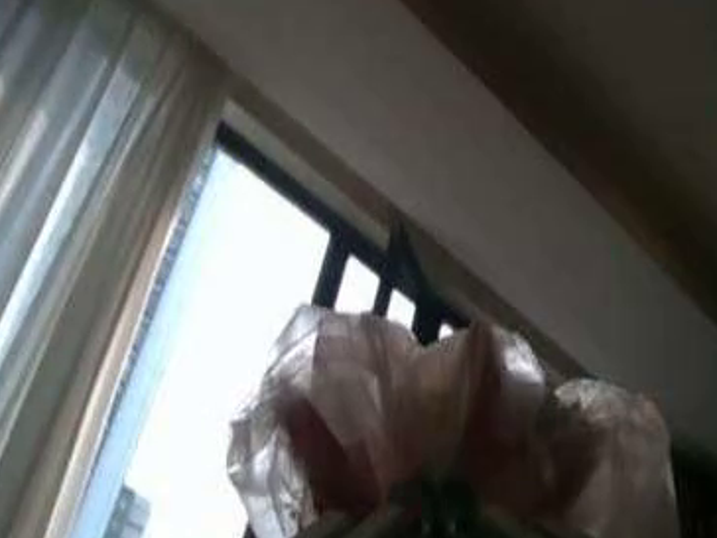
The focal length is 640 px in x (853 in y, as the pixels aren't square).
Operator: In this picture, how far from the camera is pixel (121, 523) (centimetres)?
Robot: 249.6cm.
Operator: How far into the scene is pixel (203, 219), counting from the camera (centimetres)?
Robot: 297.5cm.
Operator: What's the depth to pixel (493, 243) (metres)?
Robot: 3.024m.
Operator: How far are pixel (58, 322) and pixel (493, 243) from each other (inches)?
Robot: 73.3in.
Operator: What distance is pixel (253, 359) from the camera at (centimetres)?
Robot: 284.4cm.
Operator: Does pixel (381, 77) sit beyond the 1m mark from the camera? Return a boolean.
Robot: True
